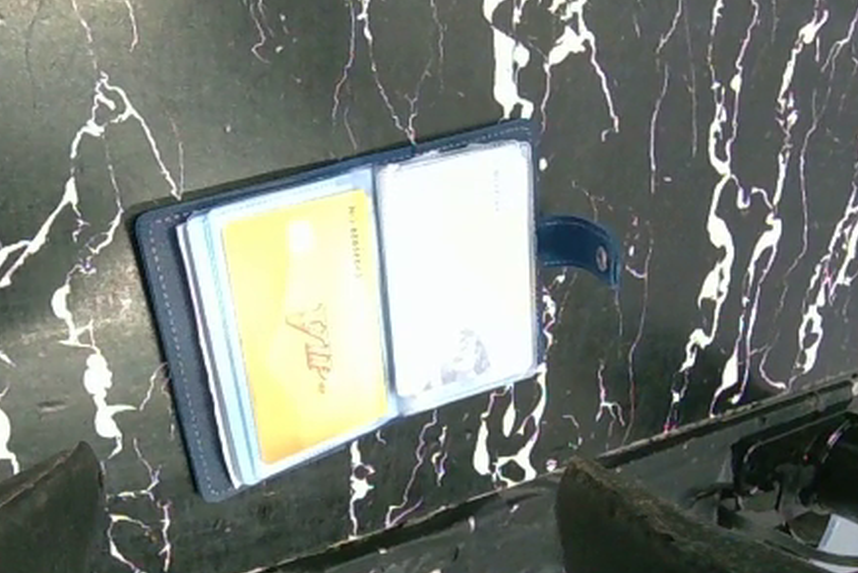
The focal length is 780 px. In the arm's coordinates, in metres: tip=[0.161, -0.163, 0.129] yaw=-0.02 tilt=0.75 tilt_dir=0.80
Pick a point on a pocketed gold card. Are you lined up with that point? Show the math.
Pocketed gold card: pixel (302, 262)
Going straight down, the gripper lands at: (135, 320)
Gap right in the image ≈ 0.054 m
Gap up in the image ≈ 0.015 m
Image right, in the arm's axes = (cos(yaw), sin(yaw)) = (cos(-0.02), sin(-0.02)) = (1.000, -0.020)
Image up, in the arm's axes = (-sin(yaw), cos(yaw)) = (0.020, 1.000)
Move = gap right × image right + gap up × image up = 0.054 × (1.000, -0.020) + 0.015 × (0.020, 1.000) = (0.054, 0.014) m
Goal = tip + move = (0.161, -0.163) + (0.054, 0.014) = (0.215, -0.149) m
Length of the move = √(0.054² + 0.014²) = 0.056 m
Lined up (within 0.02 m)? 0.056 ≥ 0.02, so no
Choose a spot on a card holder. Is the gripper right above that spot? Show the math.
Card holder: pixel (577, 243)
Going straight down, the gripper lands at: (135, 320)
Gap right in the image ≈ 0.172 m
Gap up in the image ≈ 0.011 m
Image right, in the arm's axes = (cos(yaw), sin(yaw)) = (cos(-0.02), sin(-0.02)) = (1.000, -0.020)
Image up, in the arm's axes = (-sin(yaw), cos(yaw)) = (0.020, 1.000)
Move = gap right × image right + gap up × image up = 0.172 × (1.000, -0.020) + 0.011 × (0.020, 1.000) = (0.172, 0.008) m
Goal = tip + move = (0.161, -0.163) + (0.172, 0.008) = (0.333, -0.155) m
Length of the move = √(0.172² + 0.008²) = 0.172 m
Lined up (within 0.02 m)? 0.172 ≥ 0.02, so no
